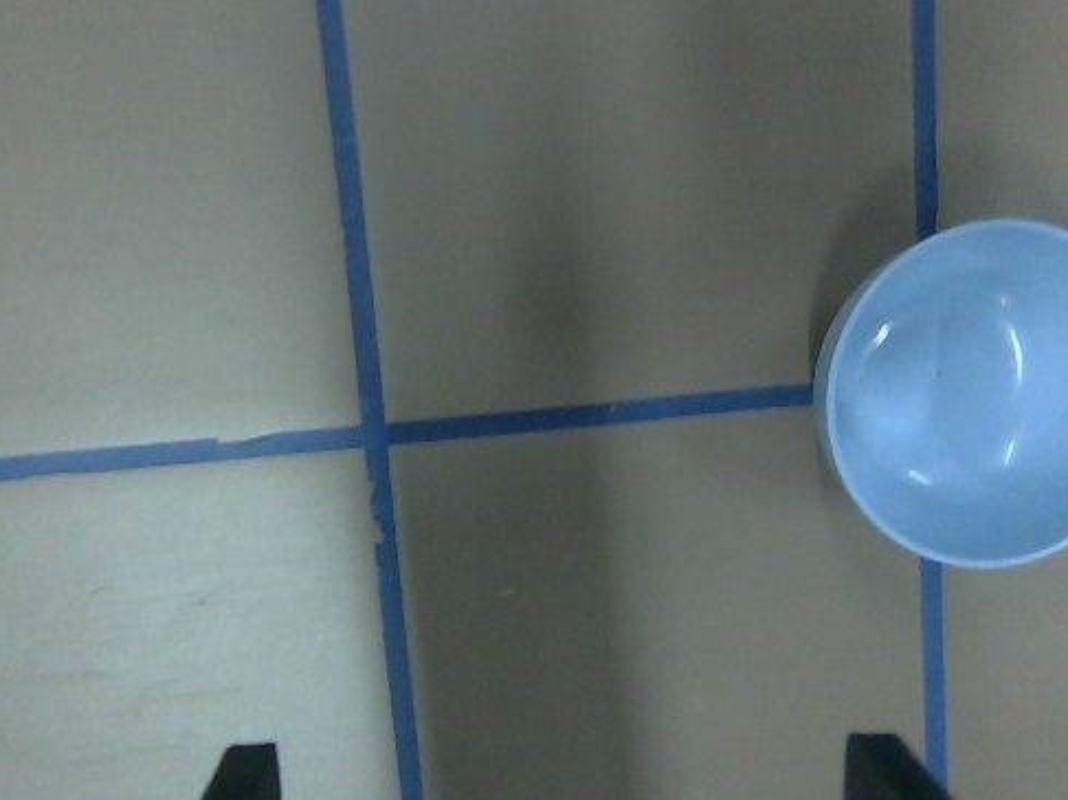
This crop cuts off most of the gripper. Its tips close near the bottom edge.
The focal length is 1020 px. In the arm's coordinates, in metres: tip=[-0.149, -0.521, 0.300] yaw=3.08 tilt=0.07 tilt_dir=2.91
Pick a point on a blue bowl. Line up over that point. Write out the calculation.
Blue bowl: at (987, 376)
Going straight down, the gripper lands at: (459, 456)
Offset right in the picture ≈ 0.234 m
Offset up in the picture ≈ 0.032 m
Picture right, in the arm's axes = (cos(yaw), sin(yaw)) = (cos(3.08), sin(3.08)) = (-0.998, 0.062)
Picture up, in the arm's axes = (-sin(yaw), cos(yaw)) = (-0.062, -0.998)
Move = offset right × picture right + offset up × picture up = 0.234 × (-0.998, 0.062) + 0.032 × (-0.062, -0.998) = (-0.236, -0.017) m
New position = tip + move = (-0.149, -0.521) + (-0.236, -0.017) = (-0.385, -0.538) m
Length of the move = √((-0.236)² + (-0.017)²) = 0.237 m
Lined up to begin with (within 0.02 m)? 0.237 ≥ 0.02, so no
